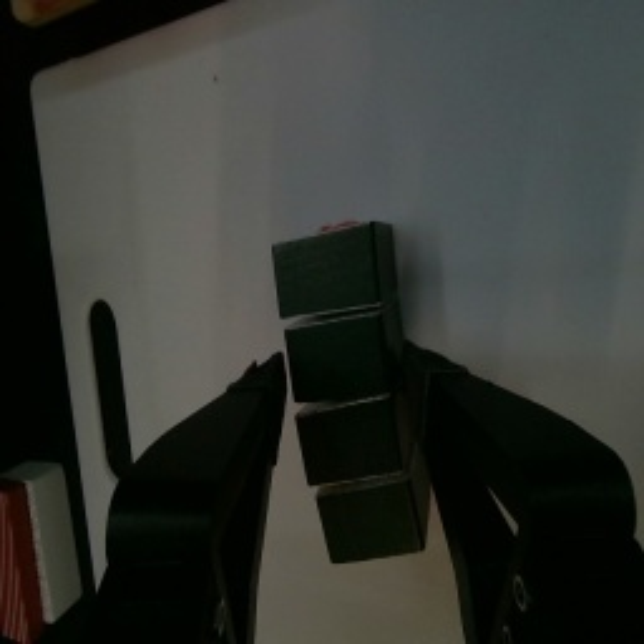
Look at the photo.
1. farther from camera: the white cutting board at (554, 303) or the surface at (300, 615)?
The surface at (300, 615).
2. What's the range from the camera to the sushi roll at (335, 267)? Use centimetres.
Roughly 12.4 cm.
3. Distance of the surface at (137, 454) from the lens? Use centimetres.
Roughly 20.3 cm.
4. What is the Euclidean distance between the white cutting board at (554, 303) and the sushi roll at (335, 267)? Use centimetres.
Roughly 7.5 cm.
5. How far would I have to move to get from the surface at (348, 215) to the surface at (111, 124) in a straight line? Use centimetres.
Roughly 12.3 cm.
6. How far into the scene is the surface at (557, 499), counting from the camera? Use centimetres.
Roughly 7.0 cm.
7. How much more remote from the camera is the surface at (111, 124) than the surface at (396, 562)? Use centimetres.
Roughly 2.6 cm.
